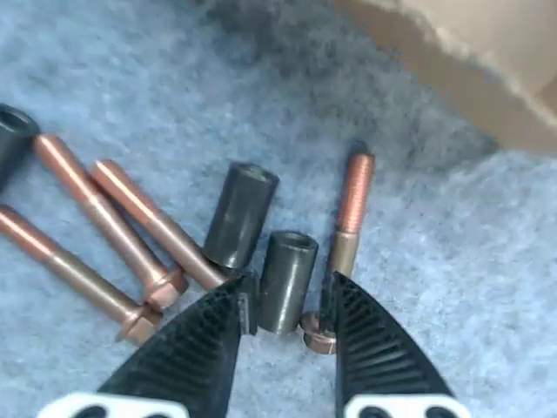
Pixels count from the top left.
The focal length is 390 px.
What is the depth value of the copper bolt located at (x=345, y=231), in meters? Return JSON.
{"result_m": 0.141}
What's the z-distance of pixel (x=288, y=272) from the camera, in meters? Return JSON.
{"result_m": 0.137}
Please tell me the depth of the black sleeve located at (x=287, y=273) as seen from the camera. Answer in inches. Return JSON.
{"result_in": 5.4}
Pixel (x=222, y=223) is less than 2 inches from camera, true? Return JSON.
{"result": false}
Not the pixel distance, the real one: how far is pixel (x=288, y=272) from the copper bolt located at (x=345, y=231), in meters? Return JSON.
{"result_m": 0.025}
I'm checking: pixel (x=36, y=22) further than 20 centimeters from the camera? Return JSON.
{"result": false}
